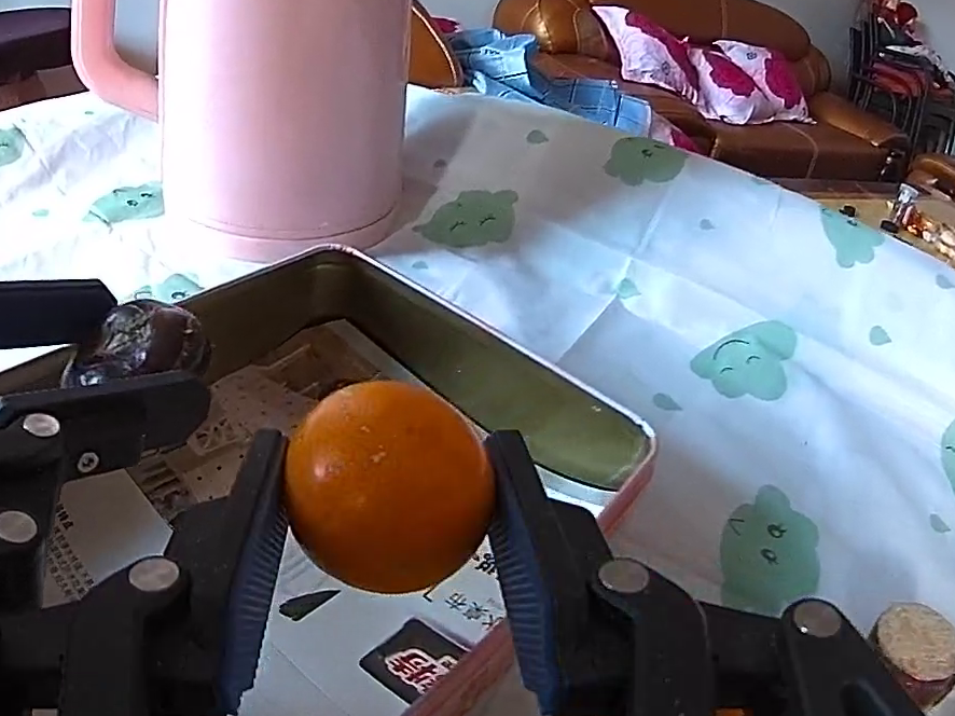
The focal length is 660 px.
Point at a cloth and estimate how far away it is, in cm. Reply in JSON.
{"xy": [832, 389], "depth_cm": 27.2}
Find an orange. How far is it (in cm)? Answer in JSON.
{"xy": [388, 481], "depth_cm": 9.5}
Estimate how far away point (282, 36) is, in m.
0.287
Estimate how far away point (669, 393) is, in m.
0.272
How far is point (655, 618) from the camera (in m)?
0.065
